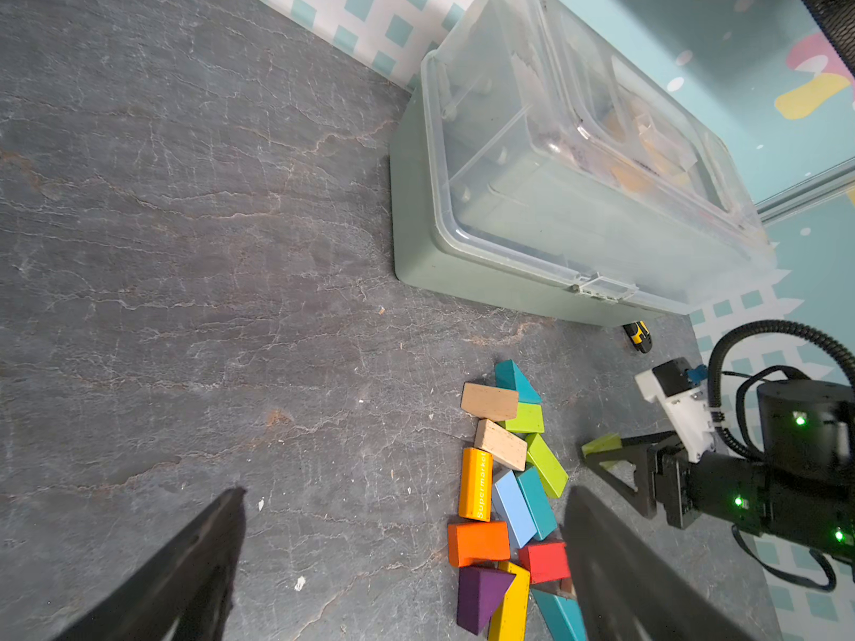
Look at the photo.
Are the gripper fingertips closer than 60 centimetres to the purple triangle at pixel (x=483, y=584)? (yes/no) Yes.
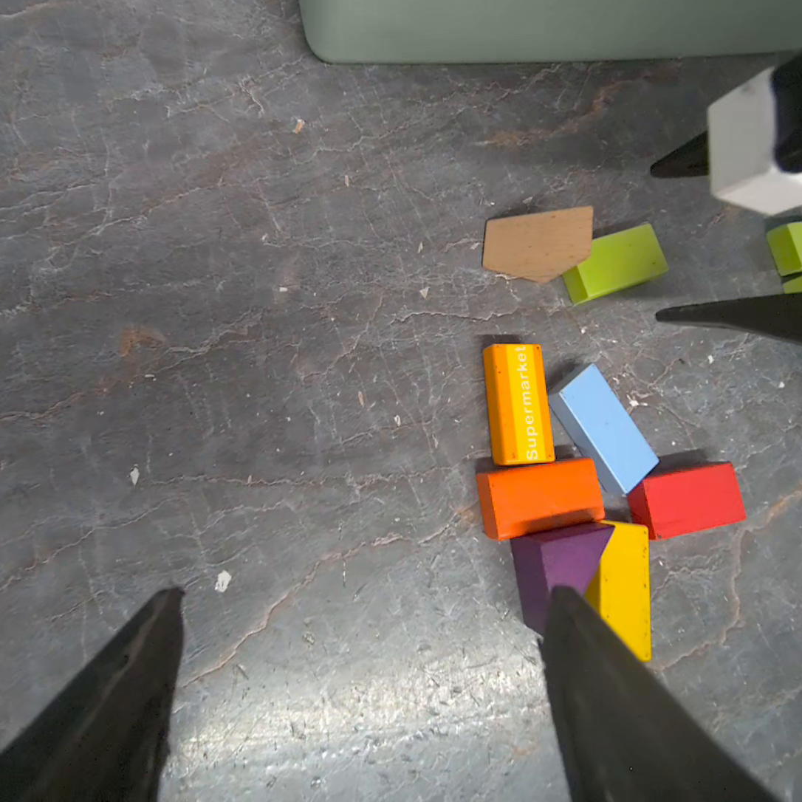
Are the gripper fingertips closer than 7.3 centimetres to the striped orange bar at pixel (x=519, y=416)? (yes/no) No.
